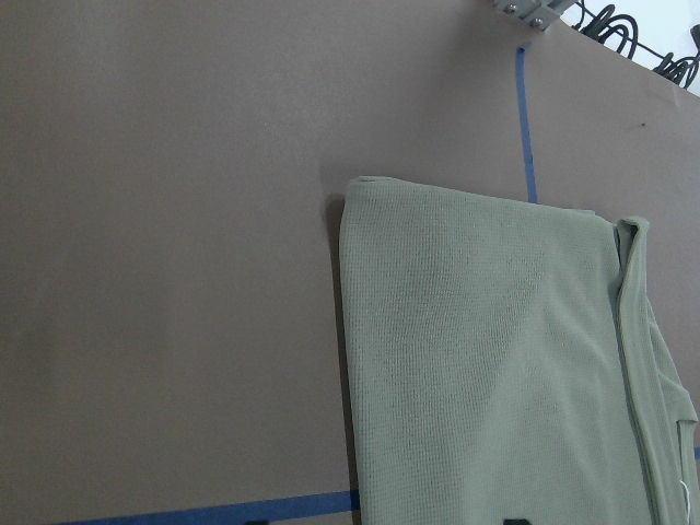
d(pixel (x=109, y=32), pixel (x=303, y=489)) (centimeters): 25.3
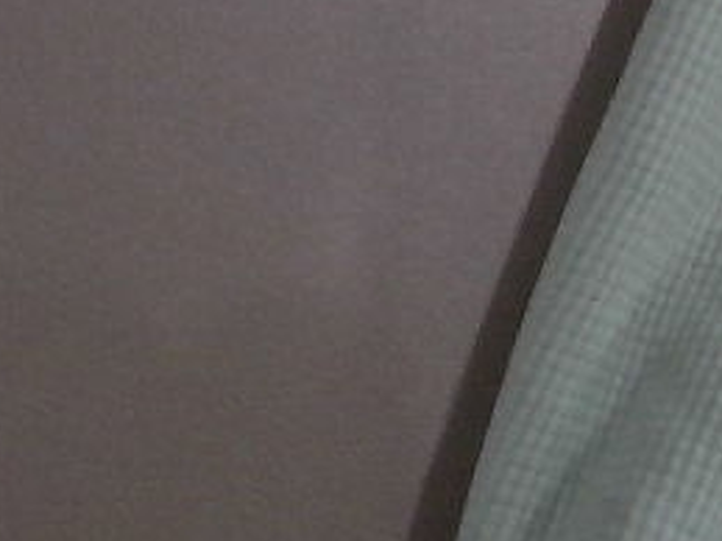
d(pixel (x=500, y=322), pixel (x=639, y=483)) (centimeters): 2.6
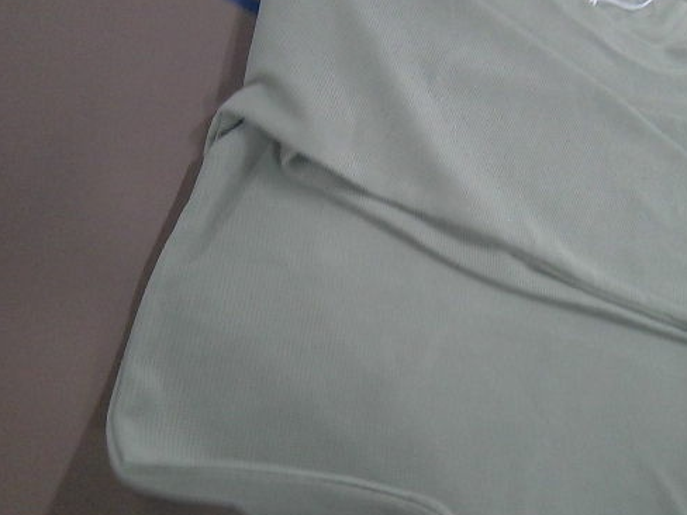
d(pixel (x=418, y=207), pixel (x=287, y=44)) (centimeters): 12.0
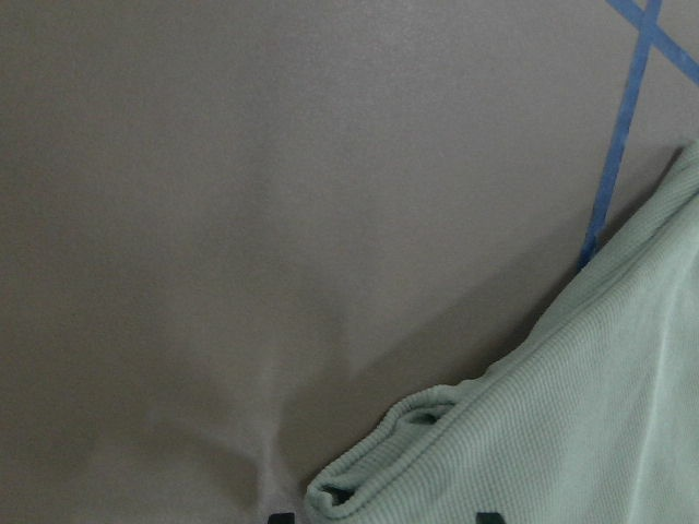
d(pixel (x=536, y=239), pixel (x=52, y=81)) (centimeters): 18.1
